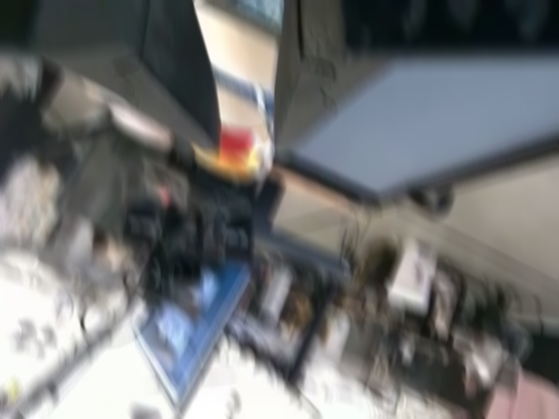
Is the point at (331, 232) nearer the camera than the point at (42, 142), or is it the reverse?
the point at (42, 142)
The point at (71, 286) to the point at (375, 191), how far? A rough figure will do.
about 14 feet
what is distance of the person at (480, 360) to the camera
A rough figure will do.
about 12 feet
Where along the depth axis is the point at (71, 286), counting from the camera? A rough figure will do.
about 14 feet
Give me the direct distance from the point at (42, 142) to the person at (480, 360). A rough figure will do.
about 13 feet
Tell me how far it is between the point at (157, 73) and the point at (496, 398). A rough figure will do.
about 16 feet
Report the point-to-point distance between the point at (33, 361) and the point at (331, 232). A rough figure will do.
about 11 feet
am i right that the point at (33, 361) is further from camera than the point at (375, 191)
yes
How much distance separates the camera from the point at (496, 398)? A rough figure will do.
about 13 feet
